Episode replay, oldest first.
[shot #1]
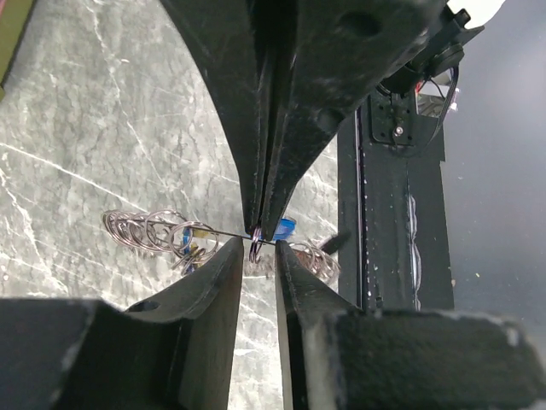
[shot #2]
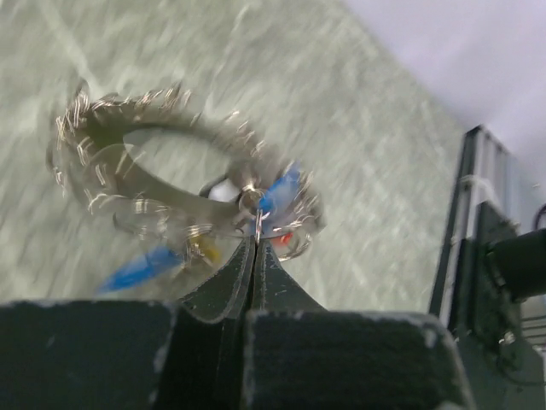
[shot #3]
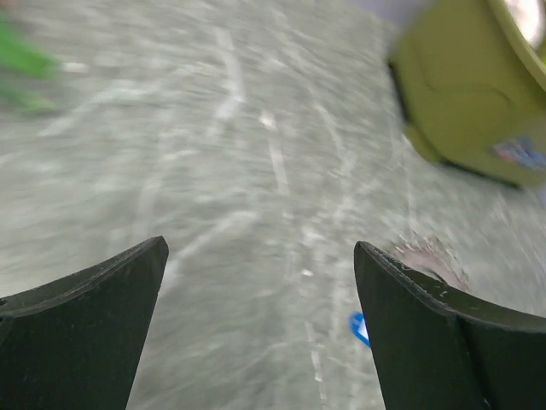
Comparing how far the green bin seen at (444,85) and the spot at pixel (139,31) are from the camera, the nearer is the spot at pixel (139,31).
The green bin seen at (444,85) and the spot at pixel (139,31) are fourteen inches apart.
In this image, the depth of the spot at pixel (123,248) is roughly nine inches.
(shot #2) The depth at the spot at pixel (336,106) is fourteen inches.
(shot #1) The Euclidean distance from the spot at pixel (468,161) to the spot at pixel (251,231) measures seventeen inches.
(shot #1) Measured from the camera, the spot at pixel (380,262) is sixteen inches away.
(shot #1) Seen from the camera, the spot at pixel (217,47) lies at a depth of three inches.
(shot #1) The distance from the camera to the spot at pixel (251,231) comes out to six inches.
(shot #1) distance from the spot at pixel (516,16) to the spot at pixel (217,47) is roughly twenty-seven inches
